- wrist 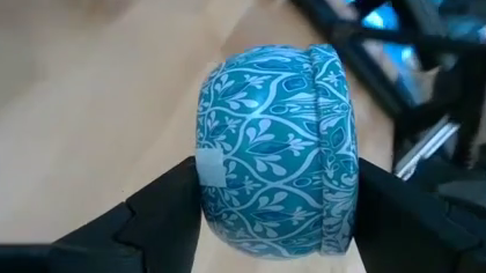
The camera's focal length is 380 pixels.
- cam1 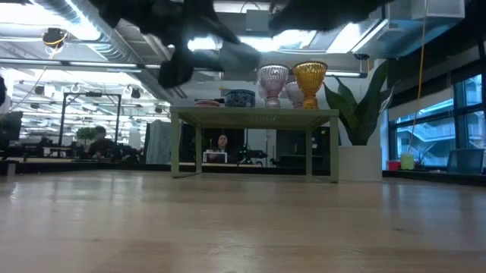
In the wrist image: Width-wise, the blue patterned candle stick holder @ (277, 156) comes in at four centimetres.
